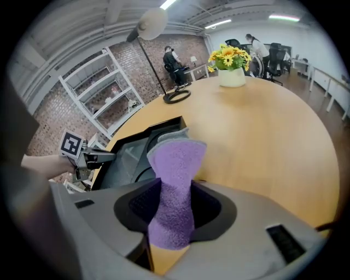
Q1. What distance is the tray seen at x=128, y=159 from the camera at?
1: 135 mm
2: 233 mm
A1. 2: 233 mm

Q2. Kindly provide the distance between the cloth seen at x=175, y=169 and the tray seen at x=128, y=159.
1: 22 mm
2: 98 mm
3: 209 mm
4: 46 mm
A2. 3: 209 mm

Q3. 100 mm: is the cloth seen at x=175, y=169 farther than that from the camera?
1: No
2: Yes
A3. 1: No

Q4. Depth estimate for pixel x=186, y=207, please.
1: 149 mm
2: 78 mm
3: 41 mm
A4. 2: 78 mm

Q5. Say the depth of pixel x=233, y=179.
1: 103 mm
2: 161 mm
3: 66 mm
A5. 1: 103 mm

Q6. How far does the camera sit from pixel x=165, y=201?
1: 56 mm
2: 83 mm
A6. 2: 83 mm

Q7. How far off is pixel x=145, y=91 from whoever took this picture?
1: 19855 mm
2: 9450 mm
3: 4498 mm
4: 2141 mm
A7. 4: 2141 mm

